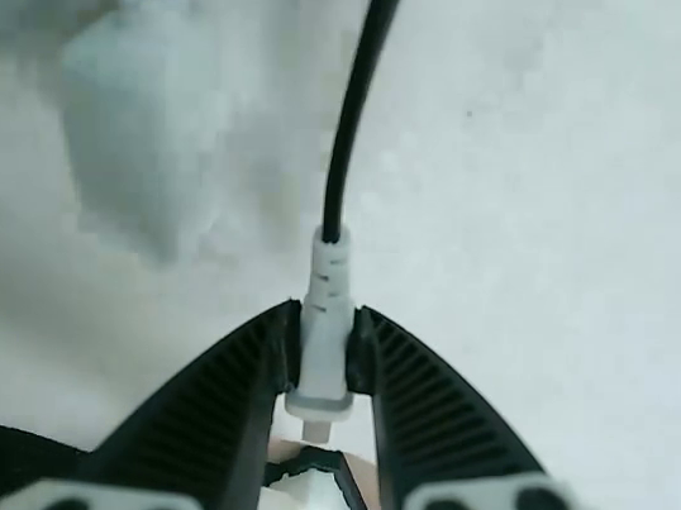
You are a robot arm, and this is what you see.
Prompt: What's the depth of point 446,441 in this frame?
Response: ~91 mm

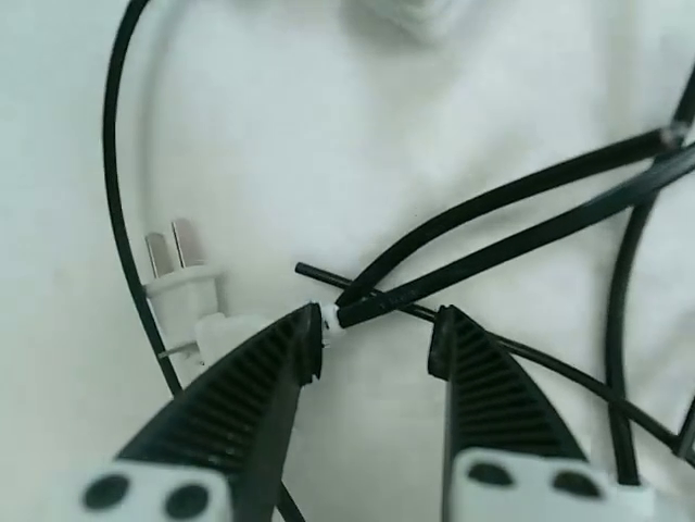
Prompt: What's the depth of the white two-prong plug near 179,285 in this frame?
Response: ~152 mm

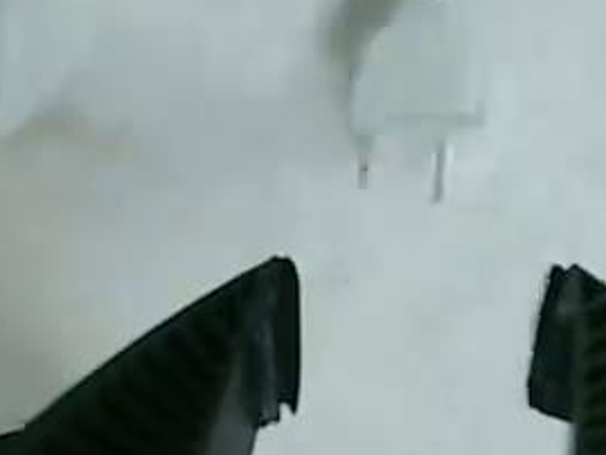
Prompt: What's the depth of point 3,52 in this frame?
Response: ~144 mm

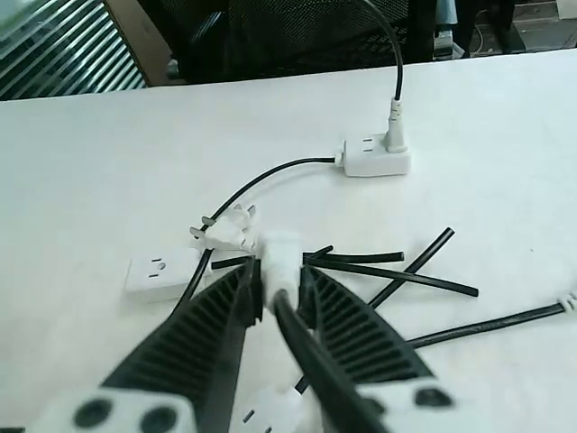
Prompt: What's the depth of the white plug near 280,253 in this frame?
Response: ~131 mm

